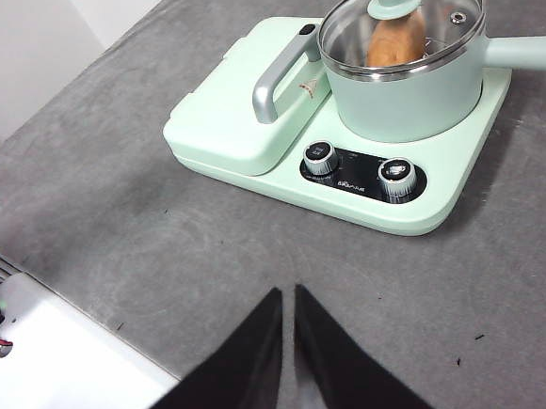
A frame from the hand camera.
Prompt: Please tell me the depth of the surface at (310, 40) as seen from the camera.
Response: Roughly 0.475 m.

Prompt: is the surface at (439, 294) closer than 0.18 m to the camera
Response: Nope.

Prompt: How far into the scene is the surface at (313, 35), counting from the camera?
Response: Roughly 0.476 m.

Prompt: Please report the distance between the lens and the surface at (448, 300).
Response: Roughly 0.373 m.

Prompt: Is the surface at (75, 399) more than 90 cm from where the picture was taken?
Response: Nope.

